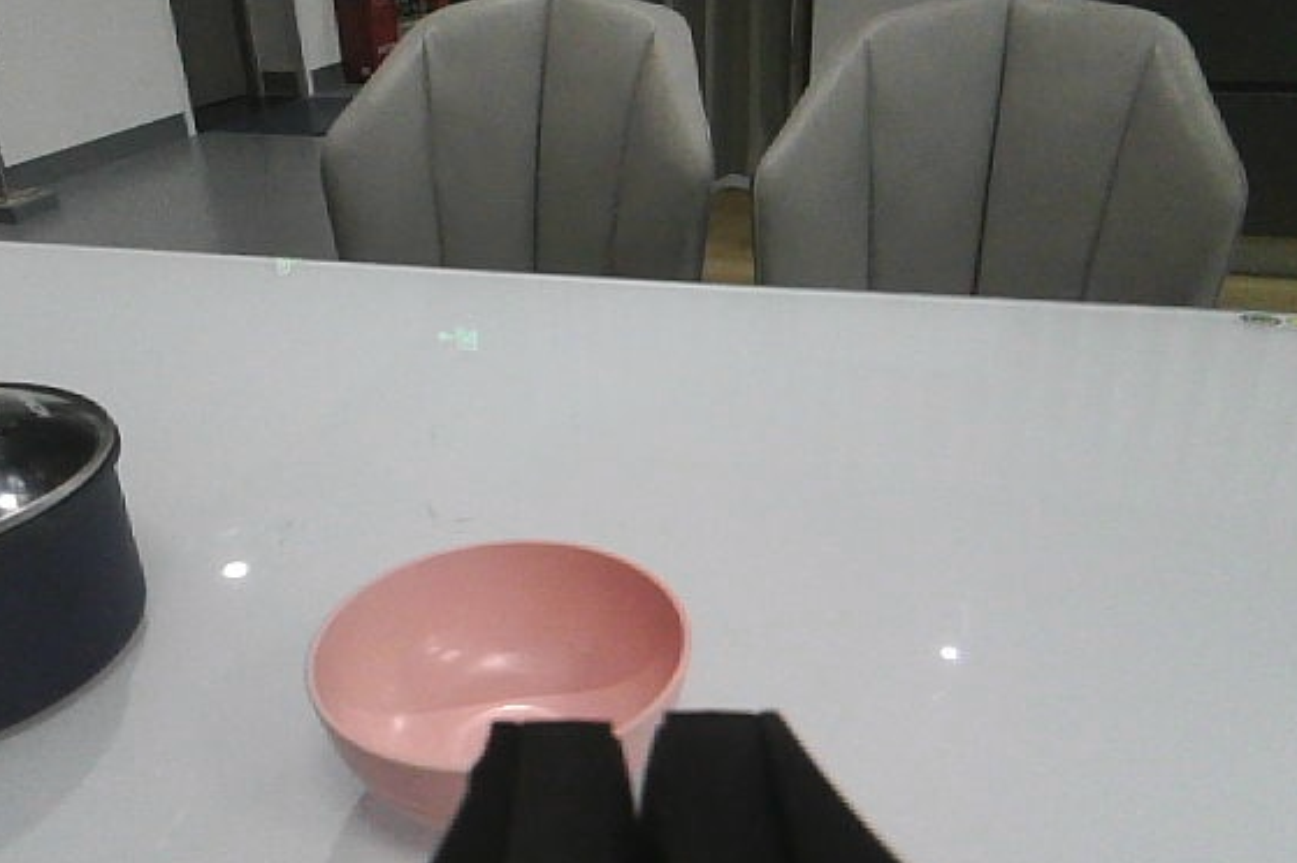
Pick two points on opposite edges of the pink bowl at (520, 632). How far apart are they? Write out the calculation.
Actual span ≈ 13.1 cm
Opposite edges: (322, 717), (688, 624)
Span in the image = √((688 − 322)² + (717 − 624)²) = 378 px
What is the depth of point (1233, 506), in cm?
59.0
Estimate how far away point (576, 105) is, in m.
1.35
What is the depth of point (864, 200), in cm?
124.3
